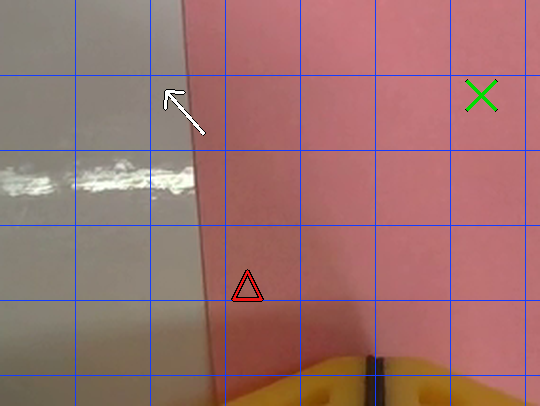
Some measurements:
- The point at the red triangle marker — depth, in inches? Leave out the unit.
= 3.4
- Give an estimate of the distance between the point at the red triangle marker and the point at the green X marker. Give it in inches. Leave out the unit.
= 1.6
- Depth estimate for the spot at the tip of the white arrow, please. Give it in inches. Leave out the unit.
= 3.1
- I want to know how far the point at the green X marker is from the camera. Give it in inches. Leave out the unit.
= 4.0
